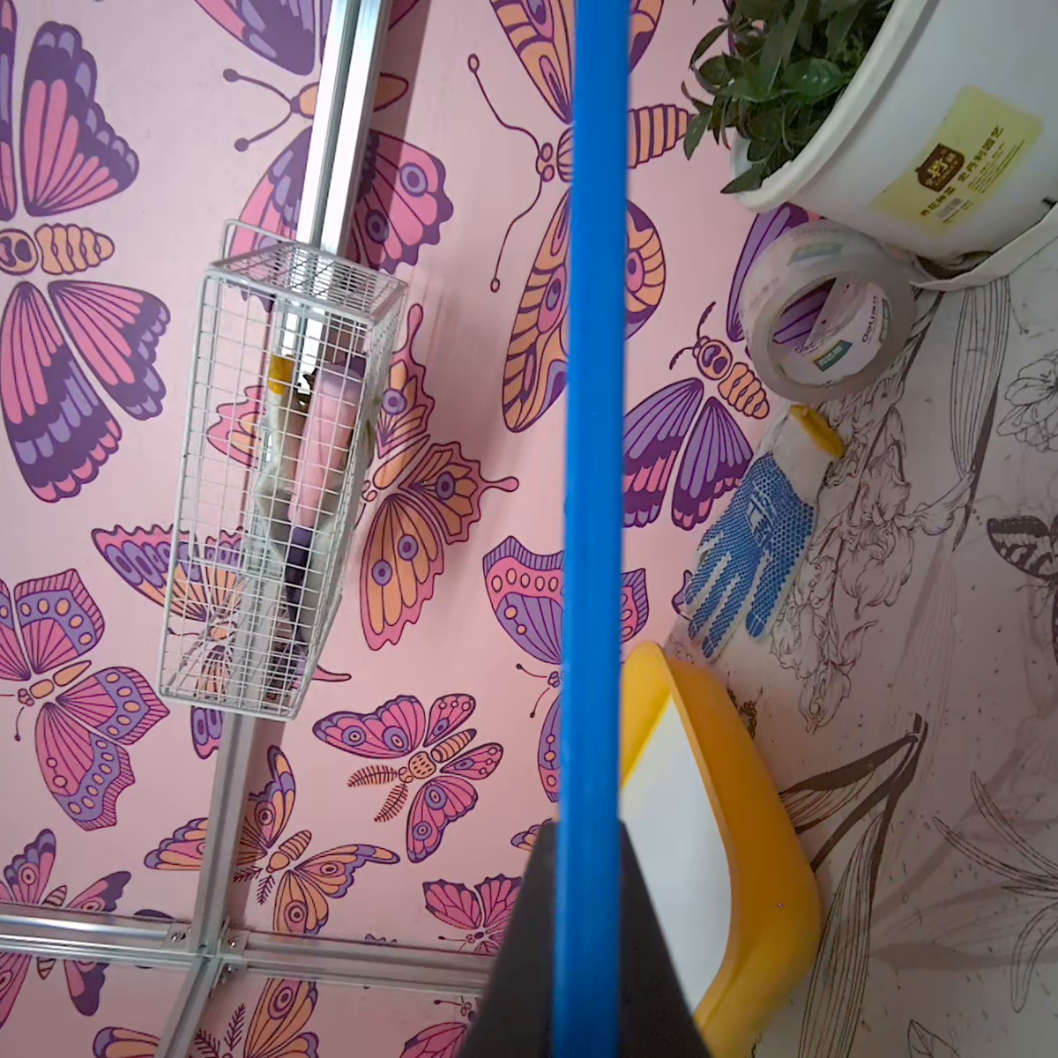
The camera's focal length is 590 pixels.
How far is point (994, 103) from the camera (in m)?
0.277
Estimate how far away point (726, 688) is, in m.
0.497
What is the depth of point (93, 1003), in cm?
66.5
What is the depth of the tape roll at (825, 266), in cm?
39.3
